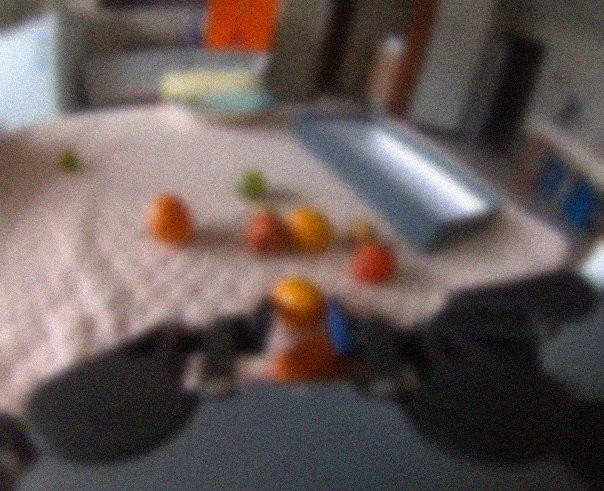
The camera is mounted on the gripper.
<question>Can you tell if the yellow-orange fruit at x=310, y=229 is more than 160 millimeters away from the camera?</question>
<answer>yes</answer>
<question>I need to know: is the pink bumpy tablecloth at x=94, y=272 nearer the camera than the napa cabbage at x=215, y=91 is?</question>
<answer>yes</answer>
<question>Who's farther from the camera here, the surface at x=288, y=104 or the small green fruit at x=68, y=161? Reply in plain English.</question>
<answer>When the surface at x=288, y=104 and the small green fruit at x=68, y=161 are compared by camera distance, the farther is the surface at x=288, y=104.</answer>
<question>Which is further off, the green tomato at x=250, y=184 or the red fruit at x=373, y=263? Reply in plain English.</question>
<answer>Given the green tomato at x=250, y=184 and the red fruit at x=373, y=263, the farther one from the lens is the green tomato.</answer>
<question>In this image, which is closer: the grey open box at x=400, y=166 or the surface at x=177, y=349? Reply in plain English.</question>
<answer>In the comparison between the grey open box at x=400, y=166 and the surface at x=177, y=349, the closer to the camera is the surface at x=177, y=349.</answer>
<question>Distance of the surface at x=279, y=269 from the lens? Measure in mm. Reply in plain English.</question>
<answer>The estimated depth of the surface at x=279, y=269 from the camera is 215 millimeters.</answer>
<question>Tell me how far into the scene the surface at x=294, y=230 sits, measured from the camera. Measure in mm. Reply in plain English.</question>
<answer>As far as I can tell, the surface at x=294, y=230 is 225 millimeters from the camera.</answer>
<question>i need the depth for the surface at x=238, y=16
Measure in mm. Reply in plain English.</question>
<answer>The z-distance from the camera to the surface at x=238, y=16 is 1265 millimeters.</answer>
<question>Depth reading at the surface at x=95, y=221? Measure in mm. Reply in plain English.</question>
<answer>Seen from the camera, the surface at x=95, y=221 lies at a depth of 212 millimeters.</answer>
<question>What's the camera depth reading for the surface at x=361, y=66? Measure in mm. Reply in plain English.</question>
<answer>Measured from the camera, the surface at x=361, y=66 is 3151 millimeters away.</answer>
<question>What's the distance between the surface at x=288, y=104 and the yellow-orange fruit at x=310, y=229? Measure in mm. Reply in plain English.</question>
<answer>The surface at x=288, y=104 and the yellow-orange fruit at x=310, y=229 sit about 2197 millimeters from each other.</answer>
